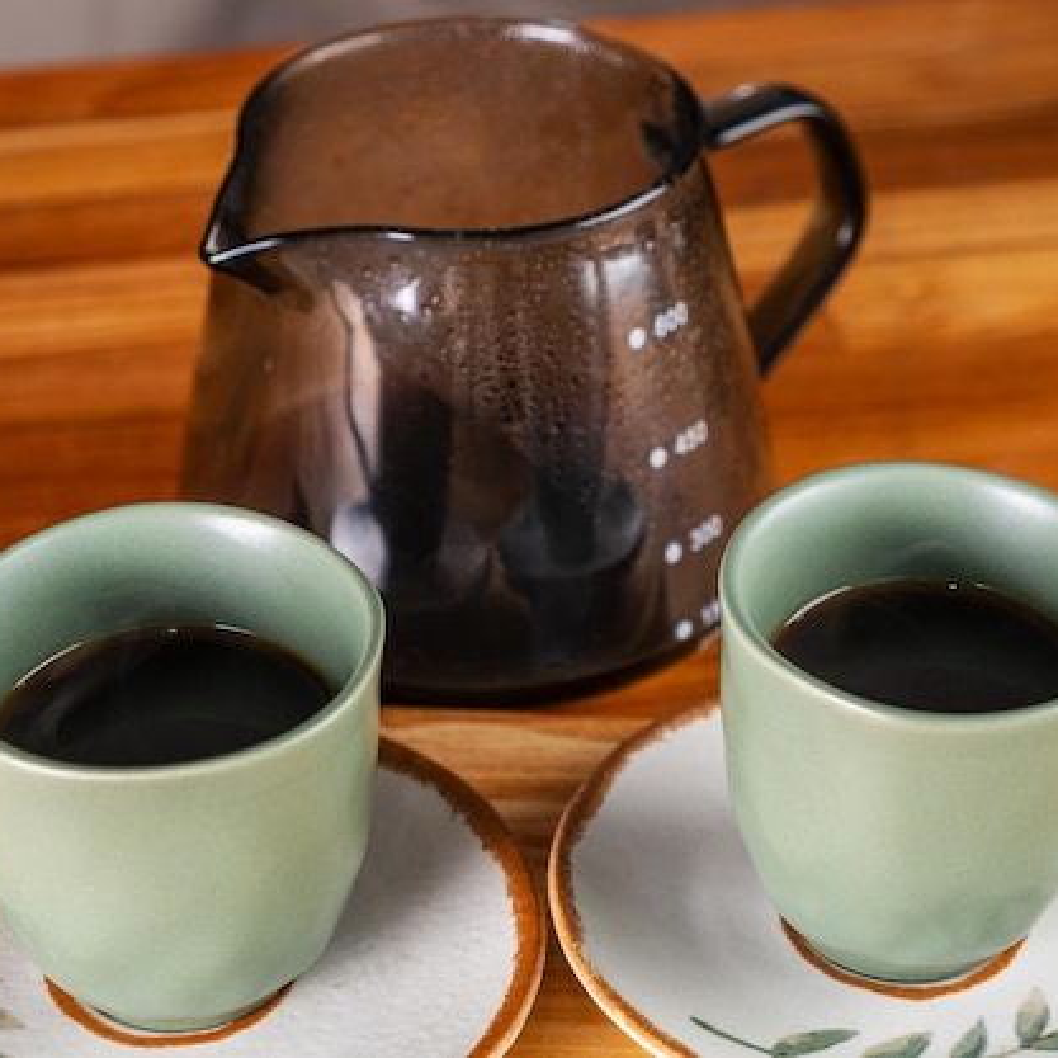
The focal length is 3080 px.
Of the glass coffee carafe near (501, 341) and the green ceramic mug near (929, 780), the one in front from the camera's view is the green ceramic mug.
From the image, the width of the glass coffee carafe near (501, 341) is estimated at 0.150 m.
